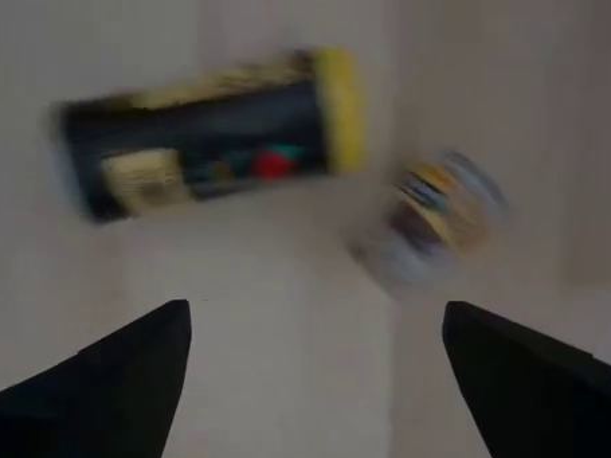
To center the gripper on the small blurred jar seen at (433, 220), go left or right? Should be right.
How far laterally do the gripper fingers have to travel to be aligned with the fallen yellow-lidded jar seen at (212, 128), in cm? Close to 3.2 centimetres to the left.
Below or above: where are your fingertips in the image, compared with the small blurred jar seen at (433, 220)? In the image, the fingertips are below the small blurred jar seen at (433, 220).
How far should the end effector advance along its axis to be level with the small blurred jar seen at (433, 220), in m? Looks like 0.066 metres.
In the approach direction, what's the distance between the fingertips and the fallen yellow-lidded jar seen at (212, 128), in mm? Close to 58 millimetres.
